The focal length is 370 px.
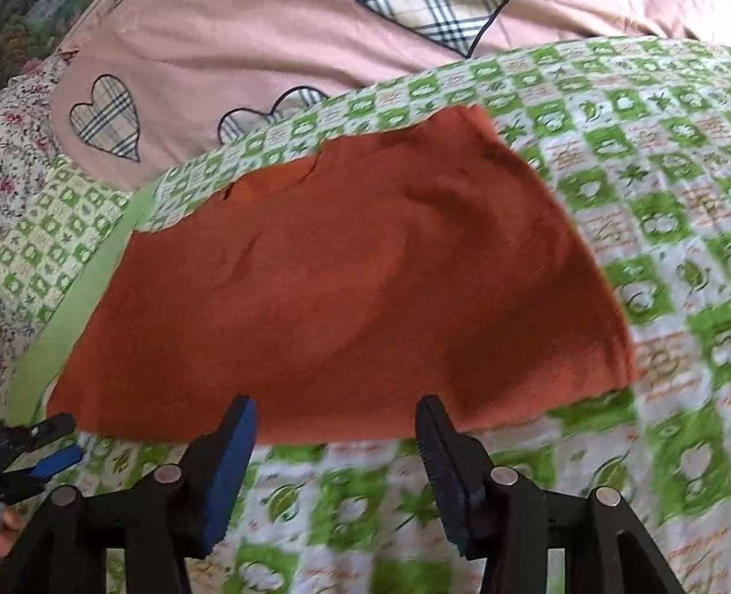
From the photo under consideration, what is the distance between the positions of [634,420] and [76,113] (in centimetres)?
90.2

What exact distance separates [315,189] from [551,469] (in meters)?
0.313

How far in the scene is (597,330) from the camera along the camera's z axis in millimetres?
151

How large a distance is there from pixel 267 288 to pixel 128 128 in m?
0.534

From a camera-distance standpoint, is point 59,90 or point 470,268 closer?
point 470,268

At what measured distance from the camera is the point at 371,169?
0.337m

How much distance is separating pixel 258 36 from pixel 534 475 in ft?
1.789

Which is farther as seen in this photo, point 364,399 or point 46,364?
point 46,364

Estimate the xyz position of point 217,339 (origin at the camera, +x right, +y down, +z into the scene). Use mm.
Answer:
(-112, 32, 265)

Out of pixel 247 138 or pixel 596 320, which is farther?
pixel 247 138

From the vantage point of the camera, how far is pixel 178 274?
0.332 m

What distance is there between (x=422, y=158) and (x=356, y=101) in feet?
0.616

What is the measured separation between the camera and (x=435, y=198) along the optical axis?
271 mm

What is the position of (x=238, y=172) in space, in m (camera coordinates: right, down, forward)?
(-0.169, -0.169, 0.463)

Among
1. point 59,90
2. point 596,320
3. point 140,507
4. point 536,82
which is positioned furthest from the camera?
point 59,90

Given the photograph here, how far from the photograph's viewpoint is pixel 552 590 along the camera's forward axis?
0.095 metres

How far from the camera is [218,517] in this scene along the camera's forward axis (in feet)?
0.229

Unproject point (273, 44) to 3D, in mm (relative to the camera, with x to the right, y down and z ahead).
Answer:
(-116, -344, 408)

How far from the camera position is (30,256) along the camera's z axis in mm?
500

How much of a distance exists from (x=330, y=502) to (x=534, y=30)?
0.540m

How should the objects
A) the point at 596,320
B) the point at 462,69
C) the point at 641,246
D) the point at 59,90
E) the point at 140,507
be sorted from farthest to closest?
the point at 59,90 → the point at 462,69 → the point at 641,246 → the point at 596,320 → the point at 140,507

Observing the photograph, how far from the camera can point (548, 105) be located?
11.24 inches

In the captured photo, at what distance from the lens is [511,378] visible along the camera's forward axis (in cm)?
16.4
